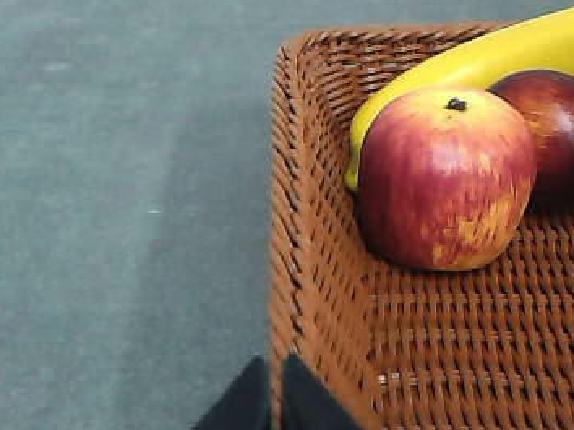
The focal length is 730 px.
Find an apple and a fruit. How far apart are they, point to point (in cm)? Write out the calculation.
Apple: at (568, 114), depth ≈ 32.2 cm
Fruit: at (449, 166), depth ≈ 27.6 cm
Difference across the image ≈ 6.7 cm
Depth difference = 32.2 - 27.6 = 4.6 cm
Distance = sqrt(difference across the image^2 + depth difference^2) = sqrt(6.7^2 + 4.6^2) = 8.1 cm
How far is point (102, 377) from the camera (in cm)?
28.1
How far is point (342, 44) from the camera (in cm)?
42.0
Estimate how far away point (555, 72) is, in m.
0.342
